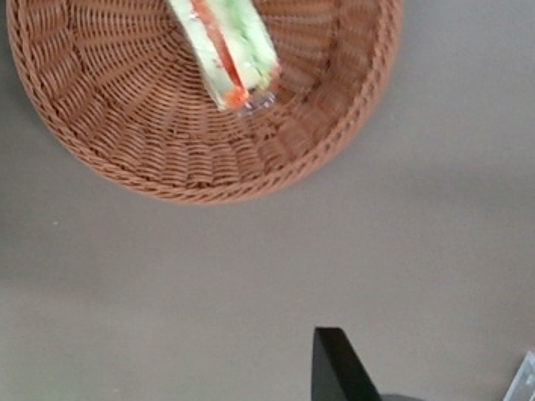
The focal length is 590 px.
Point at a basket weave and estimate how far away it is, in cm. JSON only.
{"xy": [103, 58], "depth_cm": 49.4}
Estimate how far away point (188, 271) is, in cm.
58.1
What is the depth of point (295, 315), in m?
0.59
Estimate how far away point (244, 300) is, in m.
0.59
